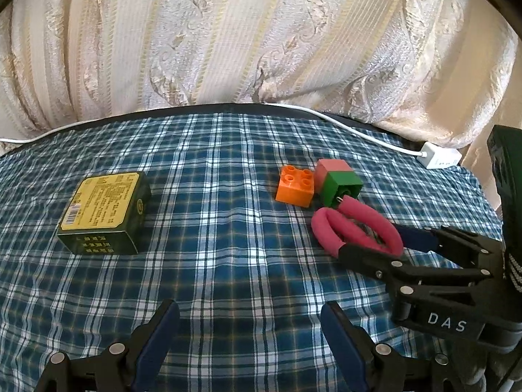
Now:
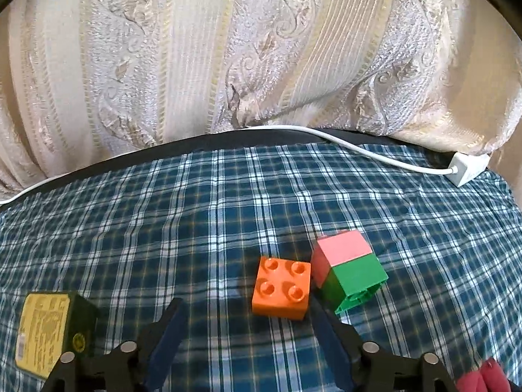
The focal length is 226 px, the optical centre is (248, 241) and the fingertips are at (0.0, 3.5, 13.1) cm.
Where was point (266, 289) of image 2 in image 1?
[288, 178]
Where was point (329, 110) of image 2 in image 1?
[328, 98]
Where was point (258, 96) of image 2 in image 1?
[277, 80]
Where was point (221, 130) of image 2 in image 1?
[243, 101]
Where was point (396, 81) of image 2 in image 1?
[381, 83]
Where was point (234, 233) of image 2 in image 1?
[260, 159]
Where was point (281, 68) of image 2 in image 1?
[298, 62]
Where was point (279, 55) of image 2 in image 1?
[298, 53]
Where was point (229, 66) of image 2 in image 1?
[262, 55]
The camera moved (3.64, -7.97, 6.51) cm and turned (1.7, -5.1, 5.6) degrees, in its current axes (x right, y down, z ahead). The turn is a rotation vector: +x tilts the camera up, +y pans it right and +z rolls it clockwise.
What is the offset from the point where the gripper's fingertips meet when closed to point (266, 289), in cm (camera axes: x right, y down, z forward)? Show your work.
Match in image 1: (288, 178)
Lens distortion: small
With the camera's turn undone = (288, 178) rotated by (-1.7, 5.1, -5.6) degrees = (303, 179)
Parallax in y = 179 - 289 = -110 px
Pixels from centre = 179 - 241 = -62 px
Depth = (focal length * move down - pixels from centre * move ahead) / parallax = (226 * (-7.97) - (-62) * 6.51) / (-110) = (-1801.22 - (-403.62)) / (-110) = -1397.6 / (-110) = 12.7 cm
Right of the camera = (x - centre x) * depth / focal length = (266 - 248) * 12.7 / 226 = 1.0 cm
Down from the camera = (y - centre y) * depth / focal length = (289 - 241) * 12.7 / 226 = 2.7 cm
Offset = (right, down, depth) - fingertips = (1.0, 2.7, 12.7) - (0.0, 3.5, 13.1) = (1.0, -0.8, -0.4) cm
Between the fingers? yes
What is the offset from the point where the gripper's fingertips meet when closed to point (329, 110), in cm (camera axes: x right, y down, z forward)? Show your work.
Match in image 1: (328, 98)
Lens distortion: too large to triangulate
Depth ≈ 24.6 cm
Right of the camera ≈ 10.6 cm
Down from the camera ≈ -17.2 cm
Offset = (right, down, depth) - fingertips = (10.6, -17.2, 24.6) - (0.0, 3.5, 13.1) = (10.6, -20.7, 11.5) cm
Between the fingers? no
